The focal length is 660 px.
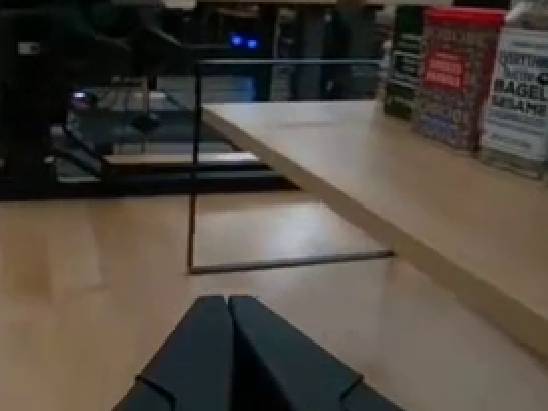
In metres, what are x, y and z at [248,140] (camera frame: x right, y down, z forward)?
(-0.017, -0.042, 0.422)

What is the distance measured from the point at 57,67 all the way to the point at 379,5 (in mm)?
2215

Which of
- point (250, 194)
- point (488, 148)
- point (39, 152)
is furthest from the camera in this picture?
point (250, 194)

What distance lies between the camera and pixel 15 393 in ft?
1.23

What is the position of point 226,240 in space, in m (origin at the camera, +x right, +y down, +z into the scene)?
(-0.048, 0.035, 0.646)

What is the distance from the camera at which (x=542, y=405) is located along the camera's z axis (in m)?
0.42

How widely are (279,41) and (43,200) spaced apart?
2.38m

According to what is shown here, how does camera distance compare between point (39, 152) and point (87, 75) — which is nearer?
point (87, 75)

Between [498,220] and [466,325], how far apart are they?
0.800 ft

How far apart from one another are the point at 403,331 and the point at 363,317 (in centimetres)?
3.2

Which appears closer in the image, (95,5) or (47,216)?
(95,5)

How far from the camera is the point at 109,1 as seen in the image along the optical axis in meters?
0.58

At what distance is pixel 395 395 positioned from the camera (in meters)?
0.42

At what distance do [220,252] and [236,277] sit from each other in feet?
0.17

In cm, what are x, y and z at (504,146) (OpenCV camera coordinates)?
(12.1, -3.2, 37.7)

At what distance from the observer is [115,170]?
2.592 ft

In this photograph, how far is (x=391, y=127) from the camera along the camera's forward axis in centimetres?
47.1

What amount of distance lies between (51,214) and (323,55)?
7.163ft

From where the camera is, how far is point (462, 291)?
24.5cm

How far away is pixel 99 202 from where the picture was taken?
28.49 inches

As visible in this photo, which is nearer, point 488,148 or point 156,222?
point 488,148

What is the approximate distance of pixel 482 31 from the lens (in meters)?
0.39

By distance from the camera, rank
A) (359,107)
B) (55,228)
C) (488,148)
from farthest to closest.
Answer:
1. (55,228)
2. (359,107)
3. (488,148)
